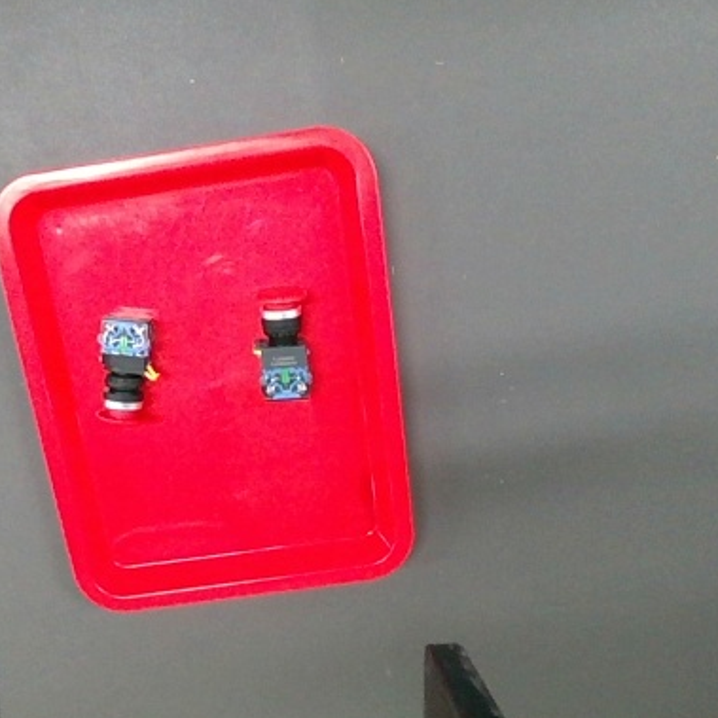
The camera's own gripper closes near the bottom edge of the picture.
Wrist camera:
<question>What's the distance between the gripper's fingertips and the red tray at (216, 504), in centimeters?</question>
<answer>Approximately 41.8 centimeters.</answer>
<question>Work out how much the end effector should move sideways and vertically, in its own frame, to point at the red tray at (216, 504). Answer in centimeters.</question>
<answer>Left: 2.4 centimeters; down: 4.3 centimeters.</answer>
